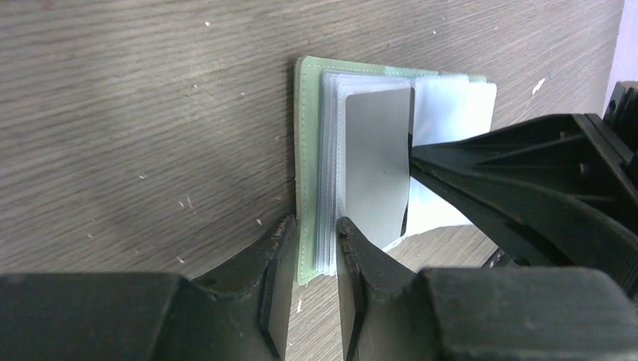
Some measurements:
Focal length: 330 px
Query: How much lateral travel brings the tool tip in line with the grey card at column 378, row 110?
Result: 31 mm to the right, approximately.
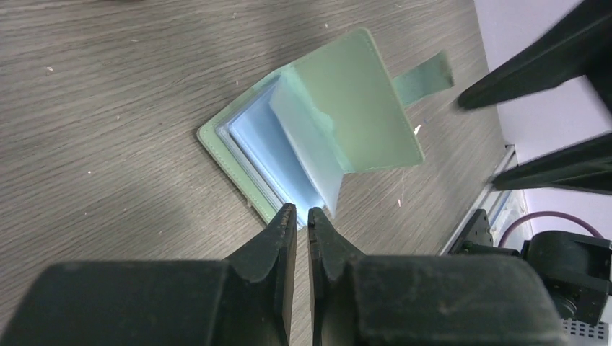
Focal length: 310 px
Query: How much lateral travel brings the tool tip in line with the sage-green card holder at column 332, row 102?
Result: 22 mm to the right, approximately.
